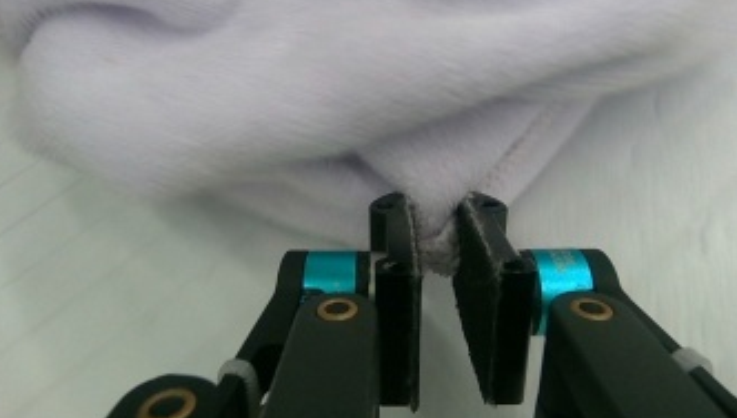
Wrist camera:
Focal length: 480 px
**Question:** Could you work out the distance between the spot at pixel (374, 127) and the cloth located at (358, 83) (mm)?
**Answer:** 9 mm

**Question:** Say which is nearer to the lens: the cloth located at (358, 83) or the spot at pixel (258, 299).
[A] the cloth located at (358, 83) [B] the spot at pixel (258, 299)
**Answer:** A

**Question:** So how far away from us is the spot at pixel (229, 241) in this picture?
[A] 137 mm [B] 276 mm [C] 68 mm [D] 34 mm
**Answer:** A

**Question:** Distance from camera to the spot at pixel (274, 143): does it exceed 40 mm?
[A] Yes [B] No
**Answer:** A

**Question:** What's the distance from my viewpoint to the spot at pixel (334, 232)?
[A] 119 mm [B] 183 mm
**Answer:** A

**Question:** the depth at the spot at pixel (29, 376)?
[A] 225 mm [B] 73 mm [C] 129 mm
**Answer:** C

